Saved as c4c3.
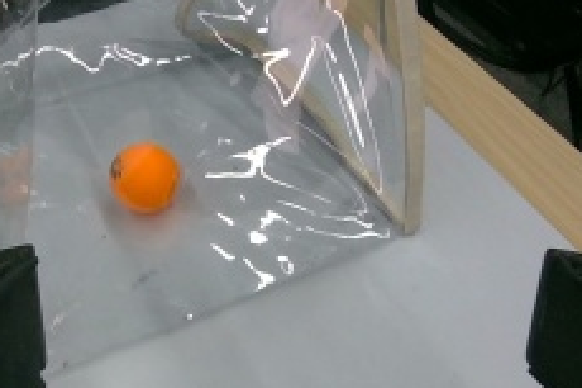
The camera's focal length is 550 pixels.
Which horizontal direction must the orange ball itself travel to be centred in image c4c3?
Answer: right
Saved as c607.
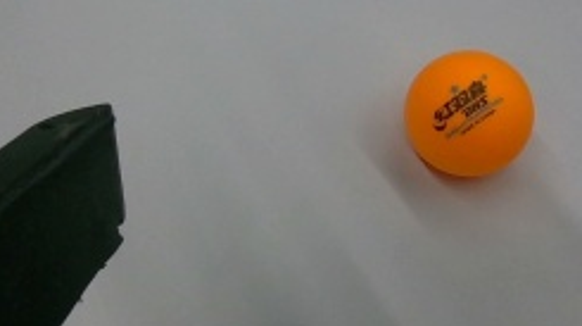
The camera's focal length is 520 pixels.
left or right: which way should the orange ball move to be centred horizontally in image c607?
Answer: left
